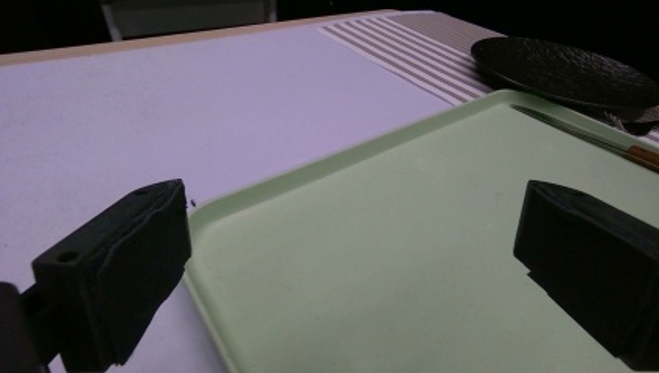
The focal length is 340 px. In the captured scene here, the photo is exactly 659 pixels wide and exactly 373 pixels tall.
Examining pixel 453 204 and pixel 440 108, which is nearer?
pixel 453 204

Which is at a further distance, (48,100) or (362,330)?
(48,100)

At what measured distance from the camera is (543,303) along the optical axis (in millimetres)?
182

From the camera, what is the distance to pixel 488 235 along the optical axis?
0.217 metres

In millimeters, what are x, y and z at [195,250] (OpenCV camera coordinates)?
(-77, 37, 193)

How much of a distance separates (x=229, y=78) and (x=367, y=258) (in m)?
0.265

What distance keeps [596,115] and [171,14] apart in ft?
5.275

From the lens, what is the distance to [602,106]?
0.334m

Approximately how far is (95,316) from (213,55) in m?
0.409

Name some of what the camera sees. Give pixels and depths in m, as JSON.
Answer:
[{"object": "tray", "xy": [389, 257], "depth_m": 0.199}, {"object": "plate", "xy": [563, 70], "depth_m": 0.431}]

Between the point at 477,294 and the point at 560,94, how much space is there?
0.997 ft

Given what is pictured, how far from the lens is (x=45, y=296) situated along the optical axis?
55 millimetres

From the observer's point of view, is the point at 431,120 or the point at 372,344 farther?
the point at 431,120

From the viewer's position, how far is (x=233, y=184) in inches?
9.48

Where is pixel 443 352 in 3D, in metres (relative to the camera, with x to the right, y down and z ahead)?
(0.054, 0.078, 0.159)

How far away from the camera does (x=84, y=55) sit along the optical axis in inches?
15.39

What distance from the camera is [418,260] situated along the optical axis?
0.651ft

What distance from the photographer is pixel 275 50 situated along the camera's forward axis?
43.4 centimetres
